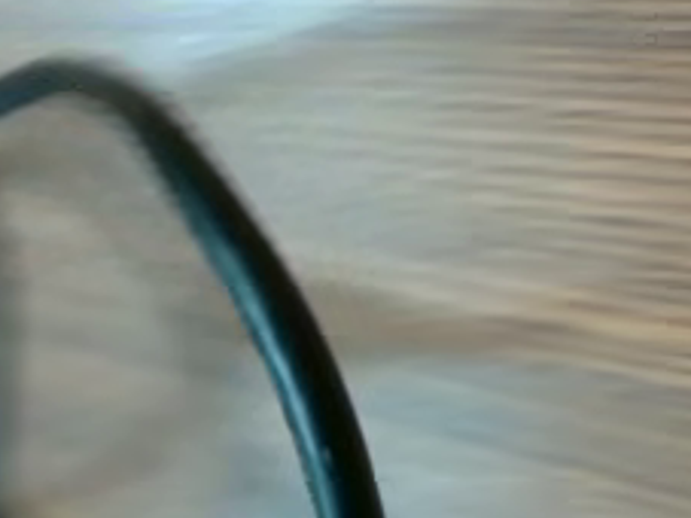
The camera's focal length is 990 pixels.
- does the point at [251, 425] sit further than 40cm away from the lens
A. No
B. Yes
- A.
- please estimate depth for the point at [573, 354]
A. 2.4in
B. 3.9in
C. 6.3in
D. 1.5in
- C.
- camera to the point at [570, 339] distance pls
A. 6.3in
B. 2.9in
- A.
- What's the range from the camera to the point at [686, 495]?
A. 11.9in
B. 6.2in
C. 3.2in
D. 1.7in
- B.
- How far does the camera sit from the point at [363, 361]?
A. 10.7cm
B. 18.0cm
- B.
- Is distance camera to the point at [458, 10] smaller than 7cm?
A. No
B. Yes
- A.
